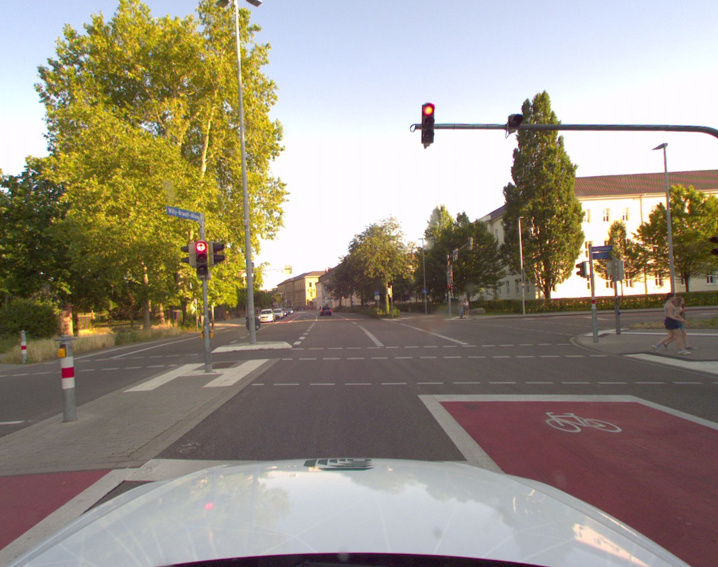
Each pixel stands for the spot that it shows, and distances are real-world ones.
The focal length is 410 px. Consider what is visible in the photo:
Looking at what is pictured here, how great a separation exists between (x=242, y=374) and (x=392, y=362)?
4.00 m

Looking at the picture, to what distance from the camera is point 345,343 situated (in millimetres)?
16866

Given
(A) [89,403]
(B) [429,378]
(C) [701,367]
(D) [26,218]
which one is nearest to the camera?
(A) [89,403]

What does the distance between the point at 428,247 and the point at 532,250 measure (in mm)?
16862

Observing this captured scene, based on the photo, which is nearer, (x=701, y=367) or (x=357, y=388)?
(x=357, y=388)

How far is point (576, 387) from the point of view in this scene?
25.0 ft

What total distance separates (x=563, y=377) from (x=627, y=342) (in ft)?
26.9

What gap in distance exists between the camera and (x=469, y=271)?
44974 millimetres

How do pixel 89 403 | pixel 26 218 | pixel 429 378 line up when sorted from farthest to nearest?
pixel 26 218 → pixel 429 378 → pixel 89 403

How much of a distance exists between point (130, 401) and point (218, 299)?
3478cm

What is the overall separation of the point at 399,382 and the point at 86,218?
992 inches

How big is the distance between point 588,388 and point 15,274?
49.6 m

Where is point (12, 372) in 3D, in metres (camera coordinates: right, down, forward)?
(-11.24, 2.84, 12.54)

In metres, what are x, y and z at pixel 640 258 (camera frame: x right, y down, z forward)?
(27.00, -2.30, 41.98)

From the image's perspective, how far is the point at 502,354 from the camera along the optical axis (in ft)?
41.0

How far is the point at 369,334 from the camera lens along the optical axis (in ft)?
68.9

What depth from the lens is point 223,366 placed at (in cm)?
1081

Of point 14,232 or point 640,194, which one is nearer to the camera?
point 14,232

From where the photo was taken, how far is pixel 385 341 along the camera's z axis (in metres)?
17.4

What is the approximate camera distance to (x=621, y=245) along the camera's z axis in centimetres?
4363

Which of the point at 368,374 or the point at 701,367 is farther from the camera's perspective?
the point at 701,367

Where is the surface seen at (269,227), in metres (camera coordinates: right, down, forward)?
(-8.98, -5.45, 40.77)

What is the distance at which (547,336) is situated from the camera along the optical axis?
18500 mm
